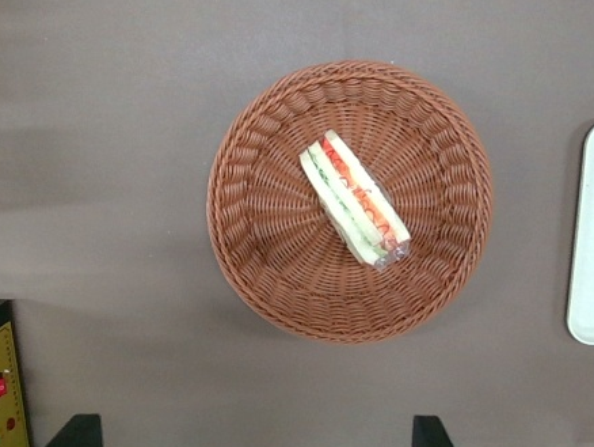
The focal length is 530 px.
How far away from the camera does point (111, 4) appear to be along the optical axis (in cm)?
55.9

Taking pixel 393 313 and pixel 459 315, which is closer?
pixel 393 313

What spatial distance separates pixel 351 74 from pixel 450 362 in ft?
1.176

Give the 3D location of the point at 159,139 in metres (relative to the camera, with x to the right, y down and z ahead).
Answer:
(-0.151, -0.091, 0.583)

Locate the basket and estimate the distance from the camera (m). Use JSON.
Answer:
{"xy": [256, 261], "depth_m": 0.587}

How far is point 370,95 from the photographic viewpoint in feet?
1.786

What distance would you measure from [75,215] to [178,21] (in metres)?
0.242

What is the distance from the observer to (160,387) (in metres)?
0.639

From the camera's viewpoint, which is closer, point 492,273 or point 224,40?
point 224,40

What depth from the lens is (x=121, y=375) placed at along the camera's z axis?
0.636 m

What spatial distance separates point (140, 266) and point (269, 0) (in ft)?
1.062

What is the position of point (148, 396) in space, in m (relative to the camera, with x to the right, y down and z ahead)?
(-0.184, 0.214, 0.641)

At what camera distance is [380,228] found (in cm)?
47.9

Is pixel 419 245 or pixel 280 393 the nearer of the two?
pixel 419 245

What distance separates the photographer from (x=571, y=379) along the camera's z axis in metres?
0.632

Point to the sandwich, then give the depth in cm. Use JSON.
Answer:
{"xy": [353, 200], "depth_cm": 50.0}

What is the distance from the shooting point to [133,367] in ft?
2.079

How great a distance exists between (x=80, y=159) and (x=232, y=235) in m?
0.192

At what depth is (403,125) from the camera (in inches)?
22.27
